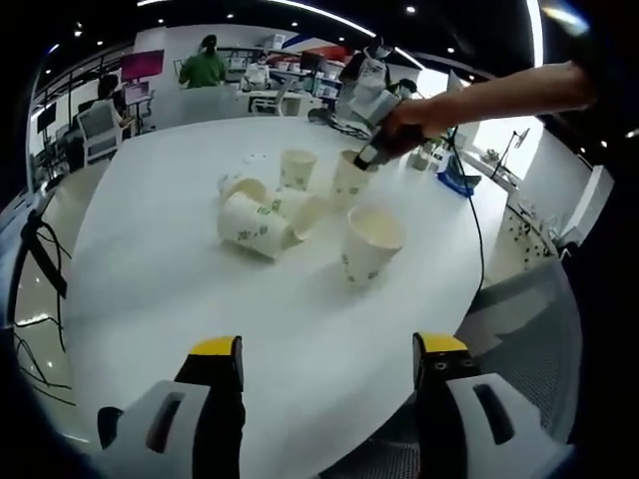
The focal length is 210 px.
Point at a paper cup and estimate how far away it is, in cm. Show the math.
Position in the image: (380, 225)
Opposite edges: (366, 284), (379, 207)
Apparent span = sqrt((379 - 366)**2 + (284 - 207)**2) = 78 px
Physical span ~ 9.8 cm
Distance from the camera = focal length * physical span / apparent span = 210 * 9.8 / 78 = 26.4 cm
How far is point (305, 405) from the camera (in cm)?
15.7
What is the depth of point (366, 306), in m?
0.261
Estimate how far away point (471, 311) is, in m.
0.343
